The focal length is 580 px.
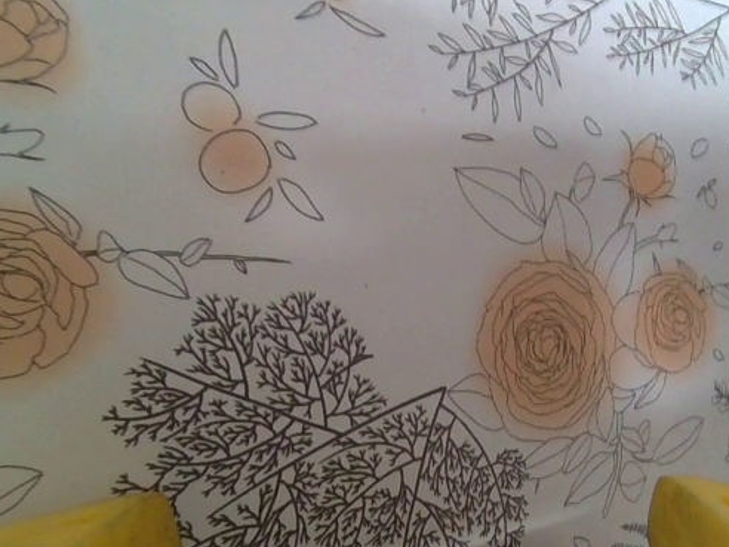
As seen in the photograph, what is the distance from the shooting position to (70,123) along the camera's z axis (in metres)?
0.094

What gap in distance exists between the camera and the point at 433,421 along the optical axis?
0.378ft

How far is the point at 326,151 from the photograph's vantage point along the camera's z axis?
0.365 ft

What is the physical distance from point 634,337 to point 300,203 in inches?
3.53

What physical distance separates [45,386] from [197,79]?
0.185 ft

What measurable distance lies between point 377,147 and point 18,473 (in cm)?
8.2

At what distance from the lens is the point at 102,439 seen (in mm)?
92

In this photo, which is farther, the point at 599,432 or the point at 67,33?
the point at 599,432

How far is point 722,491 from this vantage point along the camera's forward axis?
0.080m

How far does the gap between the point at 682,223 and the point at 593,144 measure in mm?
36

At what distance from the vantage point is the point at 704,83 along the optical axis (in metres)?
0.157

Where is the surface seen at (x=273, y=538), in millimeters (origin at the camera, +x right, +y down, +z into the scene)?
(-16, 47, 101)

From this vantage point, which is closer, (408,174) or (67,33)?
(67,33)

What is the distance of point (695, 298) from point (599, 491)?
5.9cm

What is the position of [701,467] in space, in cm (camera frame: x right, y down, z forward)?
(8.9, 5.1, 14.5)

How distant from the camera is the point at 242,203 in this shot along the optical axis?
104mm

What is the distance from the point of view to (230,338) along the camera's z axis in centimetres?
10.1

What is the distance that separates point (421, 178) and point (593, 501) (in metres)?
0.085

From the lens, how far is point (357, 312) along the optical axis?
0.364 feet

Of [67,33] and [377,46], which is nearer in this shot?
[67,33]

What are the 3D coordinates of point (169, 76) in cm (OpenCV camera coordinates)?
(-3.3, -3.4, 10.1)
